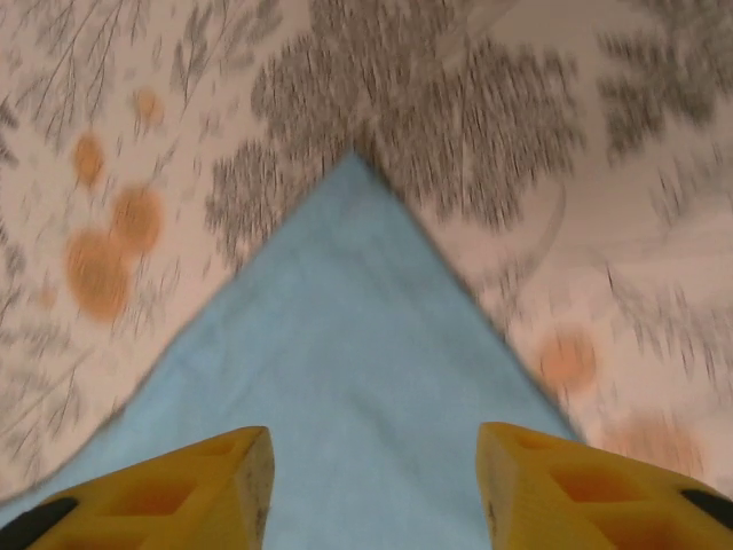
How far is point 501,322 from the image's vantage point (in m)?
0.149

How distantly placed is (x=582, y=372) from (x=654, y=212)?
0.175 ft

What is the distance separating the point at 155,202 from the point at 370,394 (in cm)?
12.5

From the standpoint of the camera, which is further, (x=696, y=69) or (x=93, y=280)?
(x=93, y=280)

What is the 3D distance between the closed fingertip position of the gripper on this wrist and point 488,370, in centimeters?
7.2

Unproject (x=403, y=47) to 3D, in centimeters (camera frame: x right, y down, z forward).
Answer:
(1.1, -7.4, 14.6)

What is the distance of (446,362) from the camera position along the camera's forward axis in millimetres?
159

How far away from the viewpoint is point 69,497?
64 millimetres

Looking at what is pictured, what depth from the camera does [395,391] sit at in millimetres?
168

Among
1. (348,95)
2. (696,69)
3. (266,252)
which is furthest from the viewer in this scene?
(266,252)

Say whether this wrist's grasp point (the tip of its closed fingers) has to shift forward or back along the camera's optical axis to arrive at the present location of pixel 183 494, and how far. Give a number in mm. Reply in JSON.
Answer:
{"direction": "back", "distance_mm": 23}

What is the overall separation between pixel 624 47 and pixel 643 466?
11.2 centimetres

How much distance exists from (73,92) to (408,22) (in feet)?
0.525

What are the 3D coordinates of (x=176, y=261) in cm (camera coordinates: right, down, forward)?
(-8.6, -0.6, 19.8)

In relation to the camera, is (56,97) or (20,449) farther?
(20,449)

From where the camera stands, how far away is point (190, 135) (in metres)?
0.183

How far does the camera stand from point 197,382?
0.206m

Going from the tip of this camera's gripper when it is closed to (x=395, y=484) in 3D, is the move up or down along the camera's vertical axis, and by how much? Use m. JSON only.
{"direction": "down", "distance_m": 0.047}

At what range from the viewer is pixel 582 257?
0.137 metres

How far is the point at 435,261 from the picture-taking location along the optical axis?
154 mm

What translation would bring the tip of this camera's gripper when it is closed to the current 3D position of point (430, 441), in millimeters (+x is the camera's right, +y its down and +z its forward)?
(21, 27, 73)

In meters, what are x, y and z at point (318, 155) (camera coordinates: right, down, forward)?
(-0.019, -0.044, 0.164)

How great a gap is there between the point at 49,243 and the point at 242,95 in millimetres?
139

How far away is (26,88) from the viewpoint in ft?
0.702

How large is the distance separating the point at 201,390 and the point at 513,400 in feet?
0.454

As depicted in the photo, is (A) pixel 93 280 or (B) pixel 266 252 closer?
(B) pixel 266 252

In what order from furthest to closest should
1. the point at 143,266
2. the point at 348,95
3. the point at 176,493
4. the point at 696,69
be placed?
the point at 143,266, the point at 348,95, the point at 696,69, the point at 176,493
